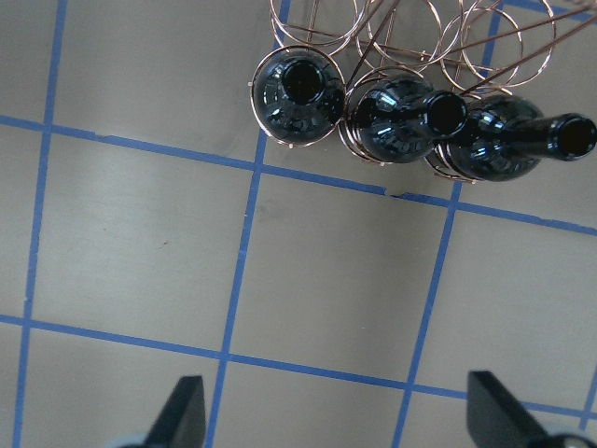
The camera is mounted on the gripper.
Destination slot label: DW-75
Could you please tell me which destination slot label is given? The destination slot label is DW-75.
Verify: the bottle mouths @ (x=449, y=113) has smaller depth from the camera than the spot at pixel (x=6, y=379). Yes
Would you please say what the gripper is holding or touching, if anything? Nothing, it appears empty
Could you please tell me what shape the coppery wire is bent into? Round loops or coils
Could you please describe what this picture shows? Dark glass bottles sit by a coppery wire rack with looped coils on a pale surface marked with a grid of blue lines, with blurry dark gripper tips at the bottom edge.
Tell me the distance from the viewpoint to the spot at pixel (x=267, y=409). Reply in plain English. The spot at pixel (x=267, y=409) sits about 54.5 centimetres away.
